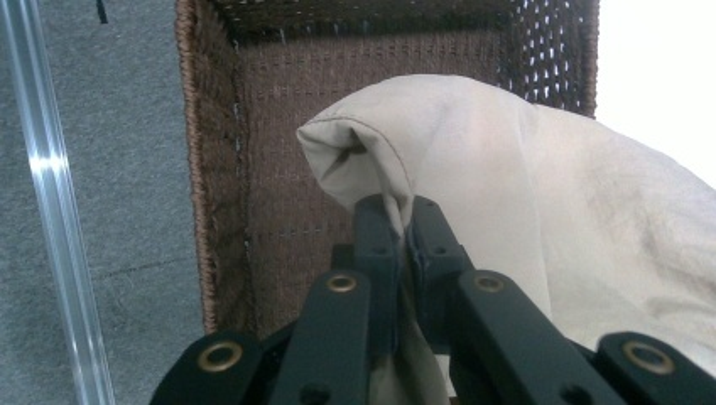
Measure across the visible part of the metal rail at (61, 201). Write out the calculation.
True size ≈ 8.9 cm
Endpoints: (40, 205), (75, 199)
Size in the image = √((75 − 40)² + (205 − 199)²) = 36 px
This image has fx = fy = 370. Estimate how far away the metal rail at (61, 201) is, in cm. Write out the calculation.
Depth = focal length × true size / size in the image = 370 × 8.9 / 36 = 91.5 cm
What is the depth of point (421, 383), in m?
0.084
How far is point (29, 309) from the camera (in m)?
0.967
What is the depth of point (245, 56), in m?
0.323
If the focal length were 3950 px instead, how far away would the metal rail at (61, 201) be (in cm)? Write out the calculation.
Depth = focal length × true size / size in the image = 3950 × 8.9 / 36 = 976.5 cm
